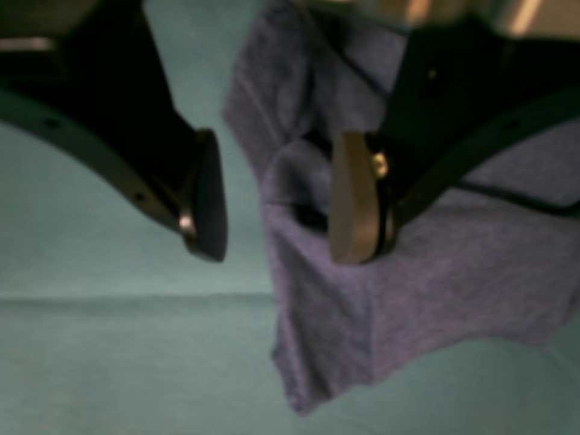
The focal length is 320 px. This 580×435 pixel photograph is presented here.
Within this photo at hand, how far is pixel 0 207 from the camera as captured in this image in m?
0.166

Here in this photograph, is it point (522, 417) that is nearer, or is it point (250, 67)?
point (250, 67)

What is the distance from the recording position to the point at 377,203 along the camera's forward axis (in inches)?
3.03

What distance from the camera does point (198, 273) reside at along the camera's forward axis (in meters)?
0.188

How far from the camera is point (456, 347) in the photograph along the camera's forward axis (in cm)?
22.6

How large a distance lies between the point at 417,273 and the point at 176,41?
18.6cm

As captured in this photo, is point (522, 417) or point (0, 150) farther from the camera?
point (522, 417)

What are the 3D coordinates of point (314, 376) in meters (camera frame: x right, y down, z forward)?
(0.013, 0.088, 0.177)

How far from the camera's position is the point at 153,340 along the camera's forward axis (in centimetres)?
18.4

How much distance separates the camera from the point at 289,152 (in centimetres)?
18.5

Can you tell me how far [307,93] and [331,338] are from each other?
14.3 centimetres

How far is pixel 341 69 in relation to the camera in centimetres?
17.4

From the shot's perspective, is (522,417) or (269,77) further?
(522,417)

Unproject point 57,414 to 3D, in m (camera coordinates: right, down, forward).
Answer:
(-0.128, 0.108, 0.175)

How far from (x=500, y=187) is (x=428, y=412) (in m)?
0.158

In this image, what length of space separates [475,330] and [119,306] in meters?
0.207

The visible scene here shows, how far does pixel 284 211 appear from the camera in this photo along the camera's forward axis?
176mm

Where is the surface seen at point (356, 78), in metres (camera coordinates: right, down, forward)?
(0.037, -0.076, 0.178)

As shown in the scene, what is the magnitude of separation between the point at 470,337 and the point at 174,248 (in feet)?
0.640

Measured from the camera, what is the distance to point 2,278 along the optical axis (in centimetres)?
16.7

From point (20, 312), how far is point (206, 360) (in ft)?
0.335
